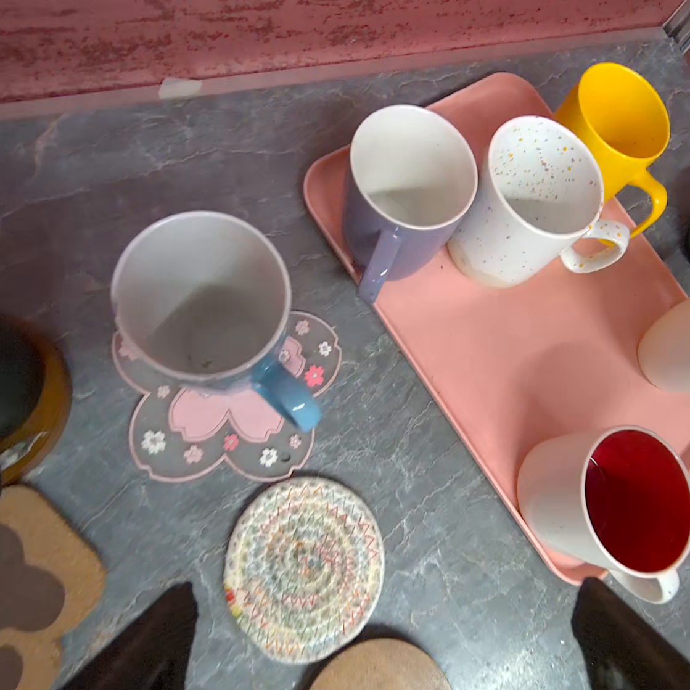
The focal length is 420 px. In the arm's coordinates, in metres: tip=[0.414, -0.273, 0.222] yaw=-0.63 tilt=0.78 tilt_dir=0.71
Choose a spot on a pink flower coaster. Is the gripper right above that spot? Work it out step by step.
Pink flower coaster: at (239, 435)
Going straight down, the gripper lands at: (316, 537)
Gap right in the image: about -0.055 m
Gap up in the image: about 0.064 m
Image right, in the arm's axes = (cos(yaw), sin(yaw)) = (cos(-0.63), sin(-0.63)) = (0.808, -0.589)
Image up, in the arm's axes = (-sin(yaw), cos(yaw)) = (0.589, 0.808)
Move = gap right * image right + gap up * image up = -0.055 * (0.808, -0.589) + 0.064 * (0.589, 0.808) = (-0.007, 0.084) m
Goal = tip + move = (0.414, -0.273) + (-0.007, 0.084) = (0.407, -0.189) m
Distance to move = sqrt((-0.007)^2 + 0.084^2) = 0.084 m
Lined up (within 0.02 m)? 0.084 >= 0.02, so no
